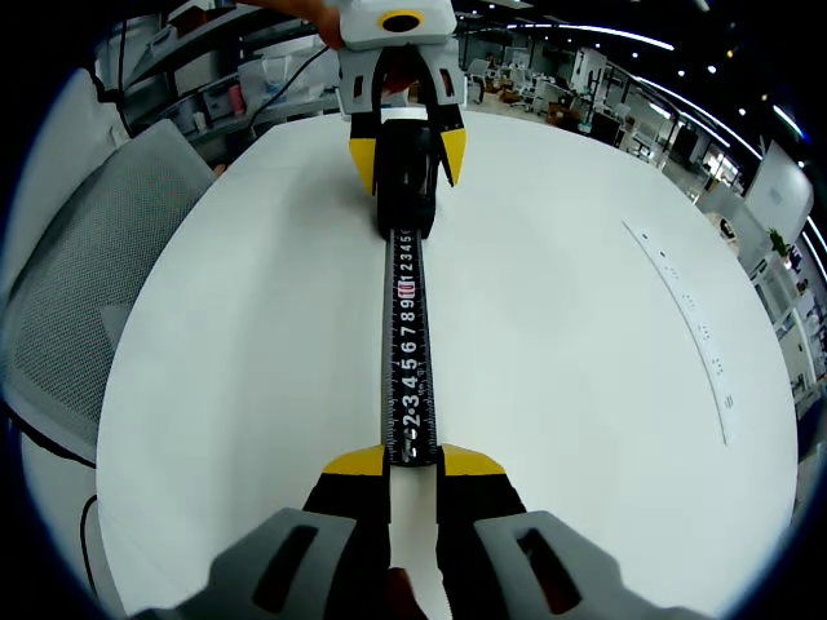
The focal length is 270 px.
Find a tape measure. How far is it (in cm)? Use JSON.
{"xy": [406, 342], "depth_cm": 14.6}
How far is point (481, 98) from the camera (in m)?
3.27
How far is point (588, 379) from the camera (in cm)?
15.2
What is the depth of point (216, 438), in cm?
11.9
